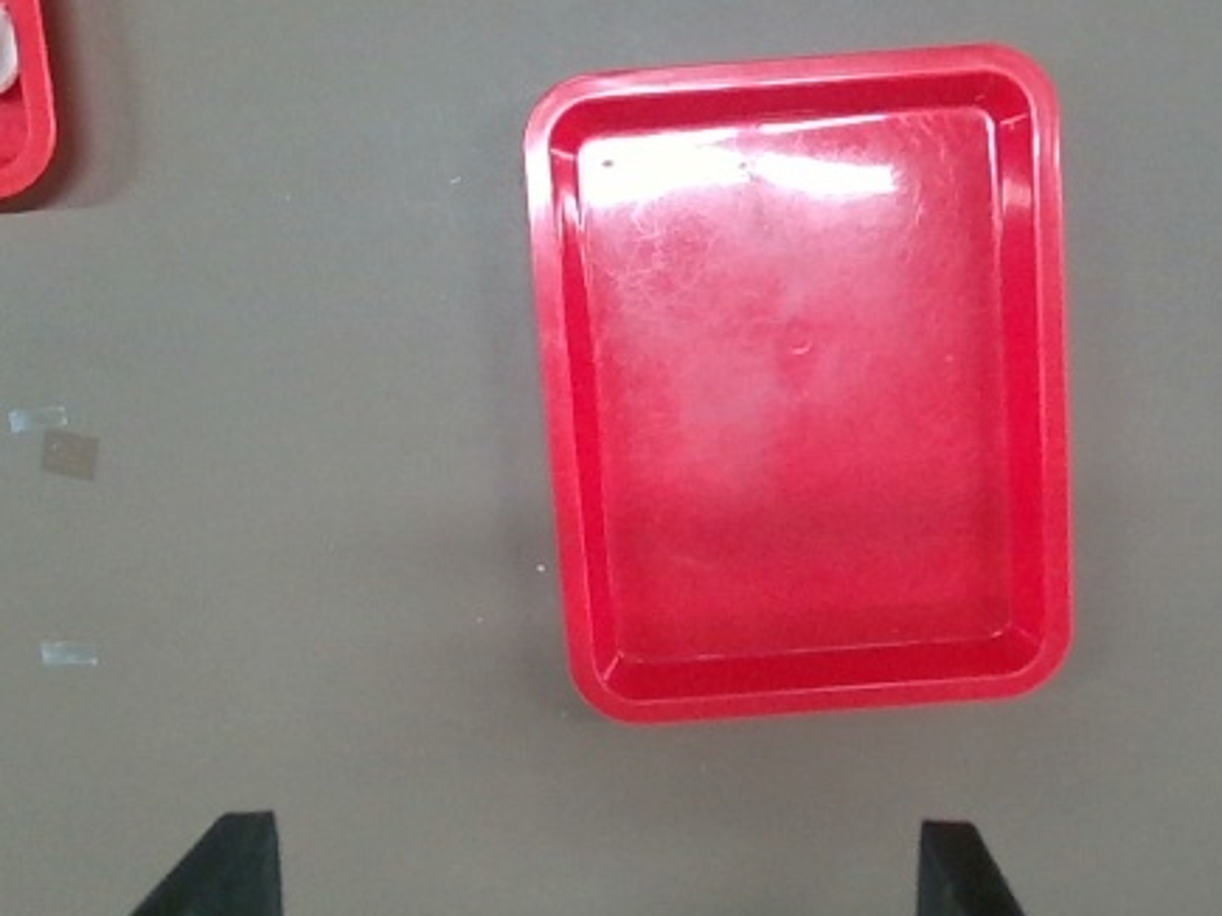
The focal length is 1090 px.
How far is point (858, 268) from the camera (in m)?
0.57
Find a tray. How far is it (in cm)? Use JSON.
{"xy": [796, 259], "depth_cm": 56.9}
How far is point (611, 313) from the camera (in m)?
0.57
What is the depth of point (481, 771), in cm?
60.9
